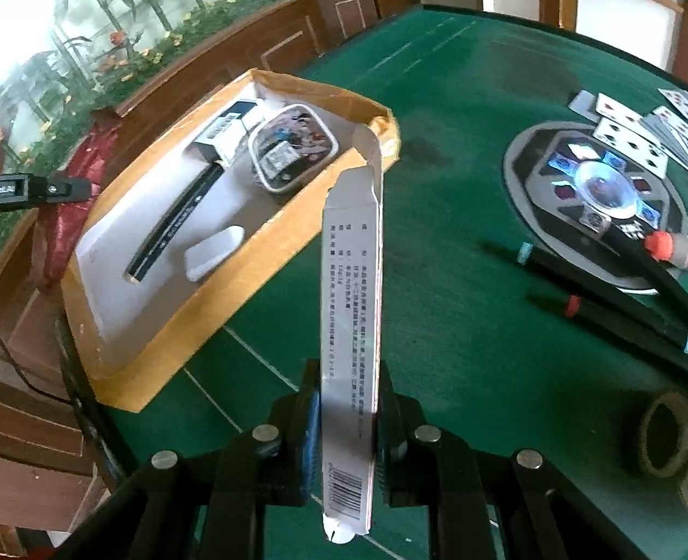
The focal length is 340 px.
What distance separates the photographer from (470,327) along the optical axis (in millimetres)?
193

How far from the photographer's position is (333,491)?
0.10 m

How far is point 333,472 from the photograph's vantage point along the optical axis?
0.10 meters

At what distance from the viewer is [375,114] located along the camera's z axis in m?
0.26

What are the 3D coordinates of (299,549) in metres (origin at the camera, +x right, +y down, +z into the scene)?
(-0.027, 0.157, 0.148)

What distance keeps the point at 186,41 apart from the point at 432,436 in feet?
3.88

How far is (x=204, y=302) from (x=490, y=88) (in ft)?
1.20

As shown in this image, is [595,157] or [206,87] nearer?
[595,157]

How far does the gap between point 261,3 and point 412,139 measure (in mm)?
1119

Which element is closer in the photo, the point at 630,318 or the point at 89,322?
the point at 630,318

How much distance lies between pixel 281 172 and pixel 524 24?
0.55 metres

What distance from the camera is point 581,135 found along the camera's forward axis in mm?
248

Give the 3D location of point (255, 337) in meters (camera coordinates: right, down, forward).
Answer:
(-0.061, 0.040, 0.226)

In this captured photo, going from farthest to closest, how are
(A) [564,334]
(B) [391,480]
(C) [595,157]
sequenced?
(C) [595,157] → (A) [564,334] → (B) [391,480]

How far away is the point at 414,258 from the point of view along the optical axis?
0.23m

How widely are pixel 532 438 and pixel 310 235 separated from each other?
20.4 cm

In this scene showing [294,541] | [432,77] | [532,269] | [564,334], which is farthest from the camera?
[432,77]

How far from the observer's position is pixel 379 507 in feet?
0.51

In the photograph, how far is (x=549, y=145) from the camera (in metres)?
0.25

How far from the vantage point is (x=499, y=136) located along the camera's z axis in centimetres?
27.0

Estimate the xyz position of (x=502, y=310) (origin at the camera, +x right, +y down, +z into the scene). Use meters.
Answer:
(0.099, 0.019, 0.193)

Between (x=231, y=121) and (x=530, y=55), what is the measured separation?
0.41 metres

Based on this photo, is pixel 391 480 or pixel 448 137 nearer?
pixel 391 480
